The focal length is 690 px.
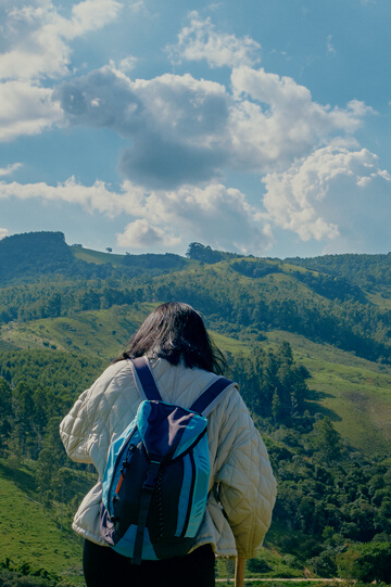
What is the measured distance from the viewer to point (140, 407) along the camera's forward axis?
2637mm

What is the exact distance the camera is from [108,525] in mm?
2569

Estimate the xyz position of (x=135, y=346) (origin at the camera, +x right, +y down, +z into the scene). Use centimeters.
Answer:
(-27, 25, 305)

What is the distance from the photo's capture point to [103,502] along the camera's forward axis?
2599 millimetres

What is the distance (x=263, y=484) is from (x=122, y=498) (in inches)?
24.6

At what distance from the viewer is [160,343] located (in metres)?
2.95

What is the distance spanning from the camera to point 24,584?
64.4m

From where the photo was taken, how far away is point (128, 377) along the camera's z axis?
2.87 m

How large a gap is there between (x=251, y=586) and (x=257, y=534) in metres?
75.6

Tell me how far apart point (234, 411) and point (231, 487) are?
1.01ft

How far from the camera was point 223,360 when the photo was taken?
3.08 m

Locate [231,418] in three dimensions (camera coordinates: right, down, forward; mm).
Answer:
(144, 518, 2762)

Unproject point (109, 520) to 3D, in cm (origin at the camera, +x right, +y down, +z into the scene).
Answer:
(-34, 89, 258)

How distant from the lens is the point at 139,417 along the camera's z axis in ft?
8.53

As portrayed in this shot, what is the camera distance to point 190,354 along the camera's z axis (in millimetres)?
2933
